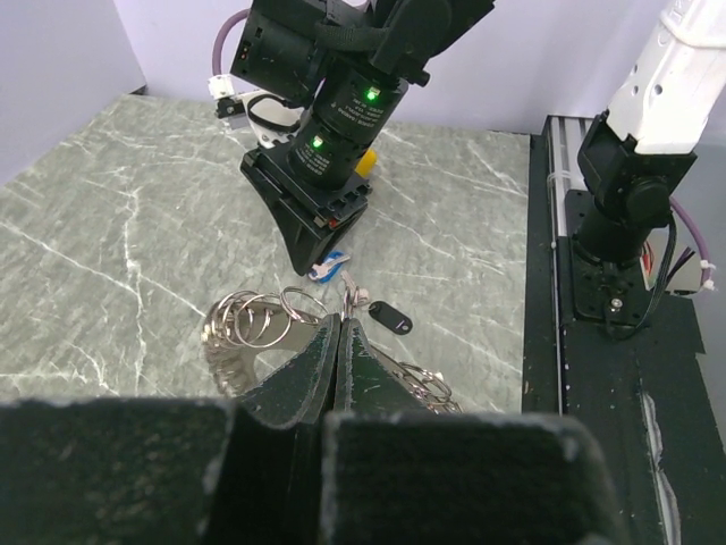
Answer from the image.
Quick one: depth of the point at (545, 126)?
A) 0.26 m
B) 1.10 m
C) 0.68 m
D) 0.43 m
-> C) 0.68 m
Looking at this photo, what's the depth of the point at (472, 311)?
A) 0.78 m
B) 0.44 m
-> B) 0.44 m
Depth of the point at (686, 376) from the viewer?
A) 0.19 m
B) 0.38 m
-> B) 0.38 m
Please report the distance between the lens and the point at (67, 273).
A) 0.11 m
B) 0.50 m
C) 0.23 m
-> B) 0.50 m
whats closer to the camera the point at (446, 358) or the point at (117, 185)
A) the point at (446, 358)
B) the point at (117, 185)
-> A) the point at (446, 358)
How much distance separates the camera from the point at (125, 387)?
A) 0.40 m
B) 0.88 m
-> A) 0.40 m
